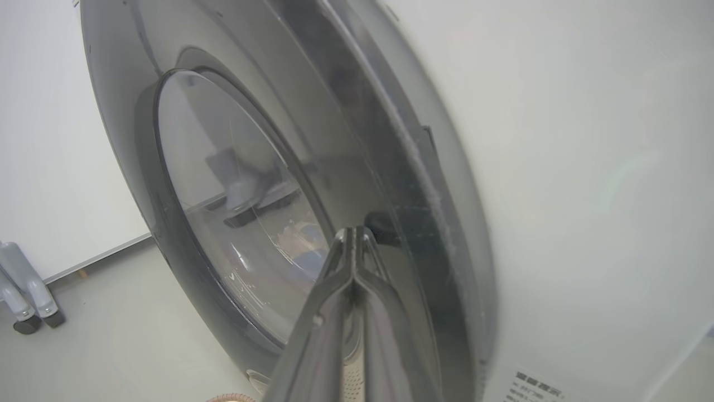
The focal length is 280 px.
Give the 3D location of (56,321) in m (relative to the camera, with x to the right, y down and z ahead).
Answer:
(-0.888, 0.364, 0.786)

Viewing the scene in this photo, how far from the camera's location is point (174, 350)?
706 millimetres

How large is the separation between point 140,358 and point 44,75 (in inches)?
31.53

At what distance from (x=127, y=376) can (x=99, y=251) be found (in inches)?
21.47

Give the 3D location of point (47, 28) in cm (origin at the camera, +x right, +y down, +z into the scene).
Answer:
(-81.7, -45.2, 68.7)

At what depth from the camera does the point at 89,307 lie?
33.17 inches

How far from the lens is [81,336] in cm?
74.5

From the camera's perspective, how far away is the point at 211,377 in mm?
639

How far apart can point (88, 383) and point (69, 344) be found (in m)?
0.180

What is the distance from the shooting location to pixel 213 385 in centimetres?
62.2

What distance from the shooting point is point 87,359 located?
68.0 cm

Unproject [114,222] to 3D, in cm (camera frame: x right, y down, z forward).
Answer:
(-86.3, 8.3, 97.8)

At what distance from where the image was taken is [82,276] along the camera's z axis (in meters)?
0.980

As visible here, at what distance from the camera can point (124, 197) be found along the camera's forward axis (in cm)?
97.5

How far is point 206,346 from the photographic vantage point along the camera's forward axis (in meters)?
0.715

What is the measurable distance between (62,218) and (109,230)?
0.141m
